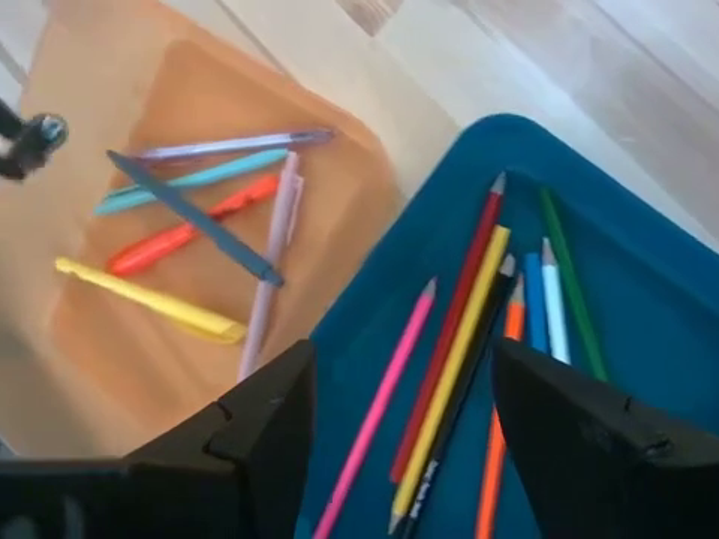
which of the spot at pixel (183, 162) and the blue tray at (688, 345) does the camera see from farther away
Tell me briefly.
The spot at pixel (183, 162), I'd say.
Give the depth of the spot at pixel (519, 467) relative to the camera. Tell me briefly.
About 9.2 cm from the camera.
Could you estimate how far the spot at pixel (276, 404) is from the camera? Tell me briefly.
Depth: 7.3 cm.
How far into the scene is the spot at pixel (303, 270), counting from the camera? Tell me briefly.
The depth is 27.5 cm.
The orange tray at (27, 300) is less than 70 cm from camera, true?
yes
